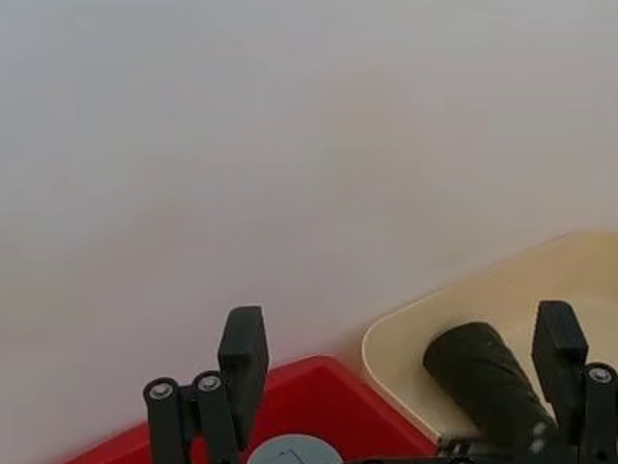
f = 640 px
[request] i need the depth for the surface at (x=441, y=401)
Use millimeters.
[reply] 469mm.
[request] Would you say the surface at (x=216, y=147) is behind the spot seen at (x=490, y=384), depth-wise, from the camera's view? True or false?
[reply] False.
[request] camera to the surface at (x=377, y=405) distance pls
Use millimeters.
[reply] 374mm.
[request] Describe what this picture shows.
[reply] Two black gripper fingers reach over a red container holding a round grey object and a cream container holding a dark cylindrical object, with a plain pale surface behind them.
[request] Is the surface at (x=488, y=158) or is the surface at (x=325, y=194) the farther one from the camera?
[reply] The surface at (x=488, y=158).
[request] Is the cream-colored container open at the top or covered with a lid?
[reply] The cream-colored container is open at the top.
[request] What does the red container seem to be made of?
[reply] Smooth plastic
